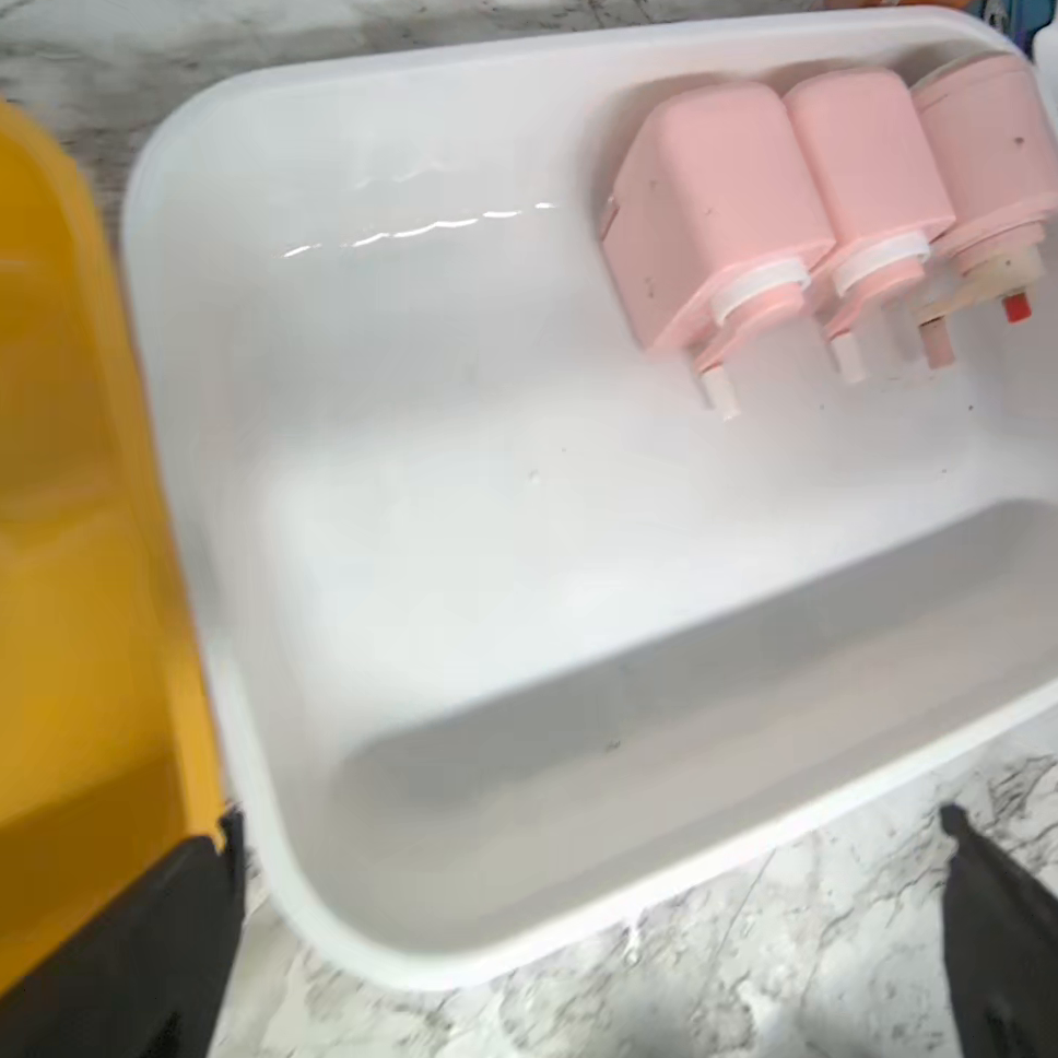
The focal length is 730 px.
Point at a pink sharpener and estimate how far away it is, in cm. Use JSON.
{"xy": [713, 226], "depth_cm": 23.8}
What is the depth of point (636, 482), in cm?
29.1
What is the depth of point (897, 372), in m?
0.335
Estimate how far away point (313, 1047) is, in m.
0.229
